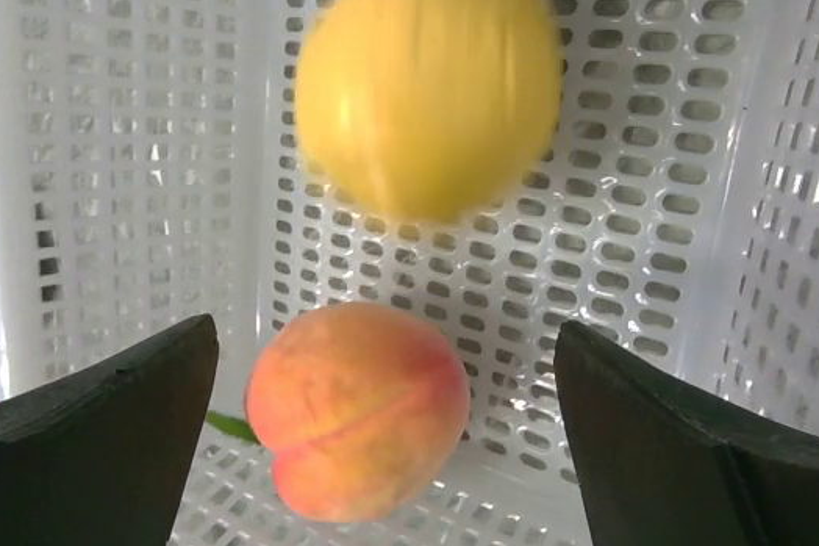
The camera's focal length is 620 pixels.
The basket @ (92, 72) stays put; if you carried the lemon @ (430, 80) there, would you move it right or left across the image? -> left
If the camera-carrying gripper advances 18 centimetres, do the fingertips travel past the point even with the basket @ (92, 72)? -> yes
